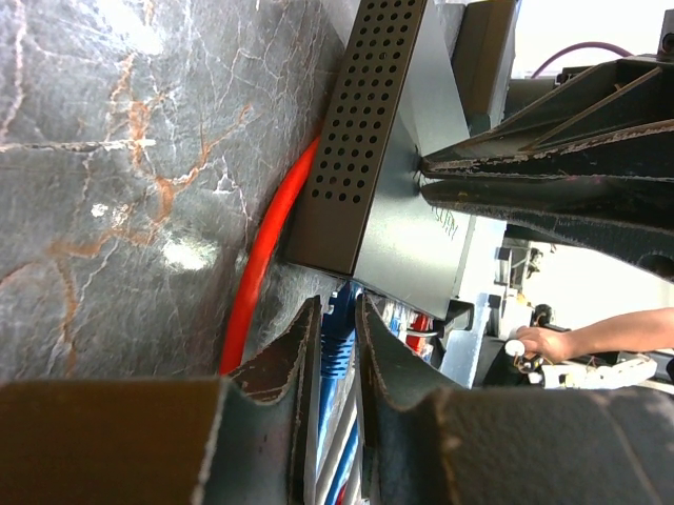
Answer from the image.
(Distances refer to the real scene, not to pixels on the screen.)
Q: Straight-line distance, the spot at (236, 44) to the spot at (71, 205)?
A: 5.9 centimeters
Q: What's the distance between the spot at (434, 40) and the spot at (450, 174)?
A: 4.9 centimeters
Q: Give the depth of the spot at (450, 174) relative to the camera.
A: 14.7 centimeters
